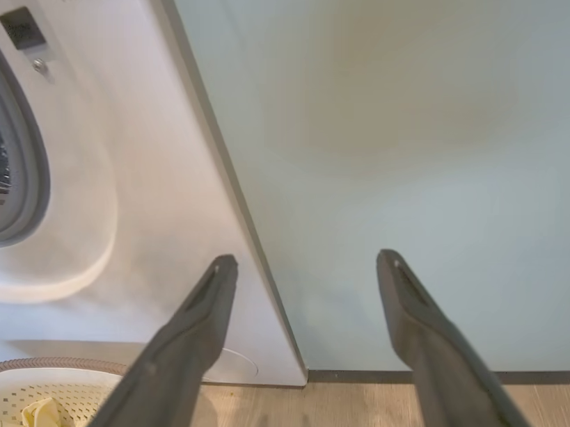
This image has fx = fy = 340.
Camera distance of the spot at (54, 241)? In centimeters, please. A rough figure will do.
Approx. 35cm

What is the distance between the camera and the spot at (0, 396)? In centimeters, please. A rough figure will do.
Approx. 46cm

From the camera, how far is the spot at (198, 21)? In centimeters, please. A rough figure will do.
Approx. 18cm

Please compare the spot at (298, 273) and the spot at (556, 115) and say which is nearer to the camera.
The spot at (556, 115)

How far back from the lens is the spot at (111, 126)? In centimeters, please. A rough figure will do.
Approx. 23cm

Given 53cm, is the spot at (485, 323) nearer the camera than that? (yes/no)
Yes

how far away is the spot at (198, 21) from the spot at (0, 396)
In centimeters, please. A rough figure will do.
Approx. 56cm

